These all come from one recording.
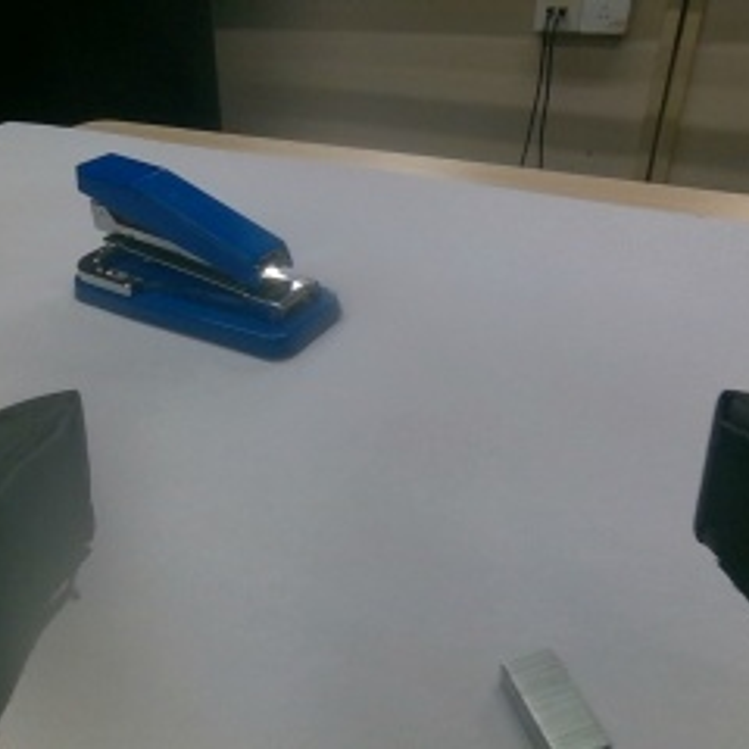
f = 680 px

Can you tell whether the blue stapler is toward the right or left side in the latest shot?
left

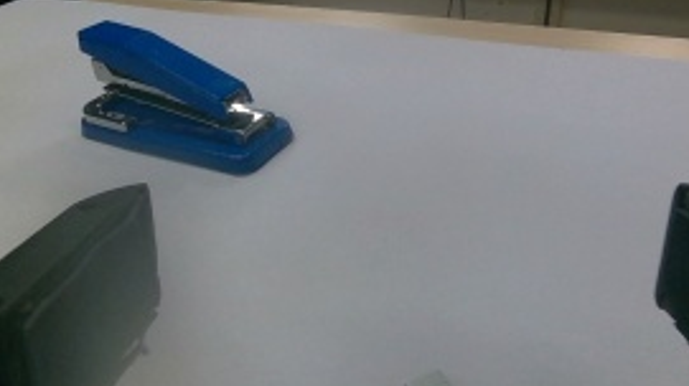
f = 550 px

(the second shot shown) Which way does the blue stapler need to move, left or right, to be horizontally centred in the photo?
right

